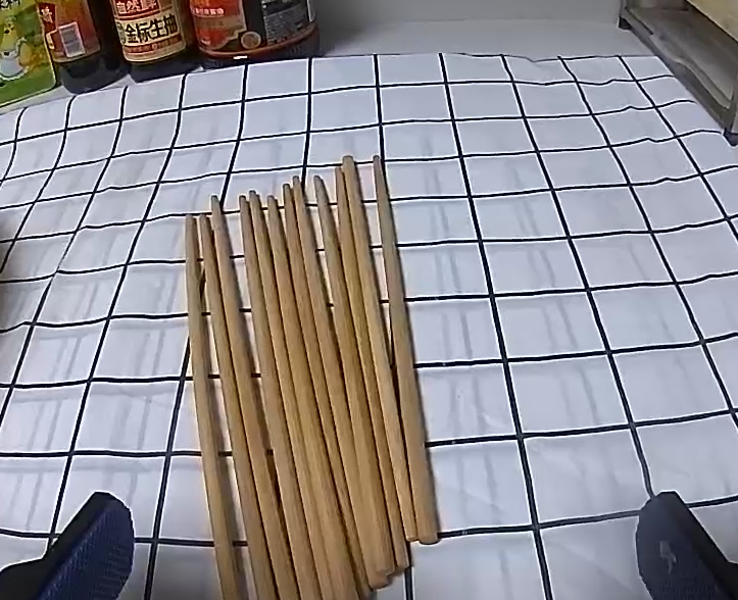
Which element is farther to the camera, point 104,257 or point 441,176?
point 441,176

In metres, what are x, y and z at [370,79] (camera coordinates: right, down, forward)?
(0.000, -0.156, 0.426)

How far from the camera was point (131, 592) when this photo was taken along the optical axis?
0.656 ft

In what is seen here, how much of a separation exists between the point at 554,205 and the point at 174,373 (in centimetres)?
21.8

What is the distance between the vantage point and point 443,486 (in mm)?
226

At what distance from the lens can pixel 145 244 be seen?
33.8 centimetres

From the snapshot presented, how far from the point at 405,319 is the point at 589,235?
11.4 centimetres

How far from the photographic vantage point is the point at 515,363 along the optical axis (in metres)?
0.26

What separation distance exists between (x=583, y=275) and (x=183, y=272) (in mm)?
204

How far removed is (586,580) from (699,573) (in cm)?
12.8

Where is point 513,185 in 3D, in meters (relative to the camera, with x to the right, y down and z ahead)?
(0.083, -0.067, 0.351)

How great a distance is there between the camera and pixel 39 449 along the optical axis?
0.812 feet

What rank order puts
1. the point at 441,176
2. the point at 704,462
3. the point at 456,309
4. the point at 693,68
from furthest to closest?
1. the point at 693,68
2. the point at 441,176
3. the point at 456,309
4. the point at 704,462

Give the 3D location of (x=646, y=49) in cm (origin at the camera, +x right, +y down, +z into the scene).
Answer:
(24.8, -23.1, 49.7)

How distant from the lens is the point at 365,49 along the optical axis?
1.661ft

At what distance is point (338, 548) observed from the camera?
0.21 metres

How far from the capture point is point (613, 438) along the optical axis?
0.761 ft

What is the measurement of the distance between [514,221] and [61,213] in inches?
11.05

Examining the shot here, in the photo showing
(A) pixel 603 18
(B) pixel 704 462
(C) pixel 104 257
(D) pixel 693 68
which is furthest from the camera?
(A) pixel 603 18

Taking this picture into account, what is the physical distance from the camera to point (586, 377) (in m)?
0.25

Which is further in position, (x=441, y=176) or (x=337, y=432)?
(x=441, y=176)

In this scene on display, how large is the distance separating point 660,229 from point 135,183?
12.57 inches
